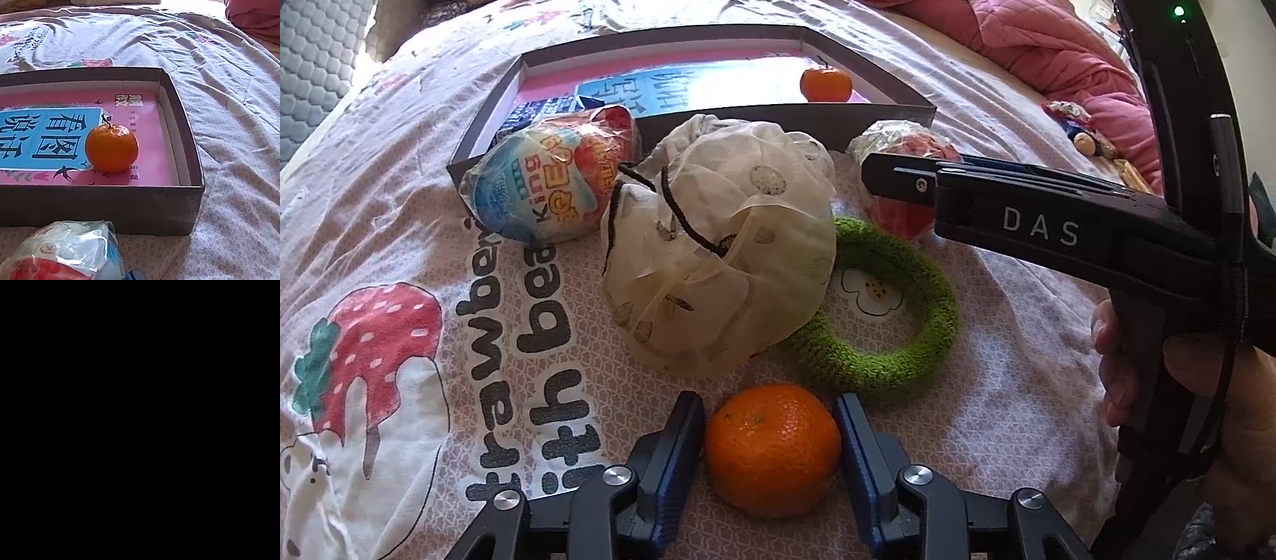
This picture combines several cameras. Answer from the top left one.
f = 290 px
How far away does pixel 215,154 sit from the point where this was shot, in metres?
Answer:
The camera is 0.247 m from pixel 215,154.
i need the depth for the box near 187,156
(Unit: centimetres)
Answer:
20.8 cm or so.
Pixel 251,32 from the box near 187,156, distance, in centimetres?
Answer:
My estimate is 69.6 cm.
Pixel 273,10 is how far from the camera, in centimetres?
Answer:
Around 69.1 cm.
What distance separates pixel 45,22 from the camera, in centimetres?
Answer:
About 73.2 cm.
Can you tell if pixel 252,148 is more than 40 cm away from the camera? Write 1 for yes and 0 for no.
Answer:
0
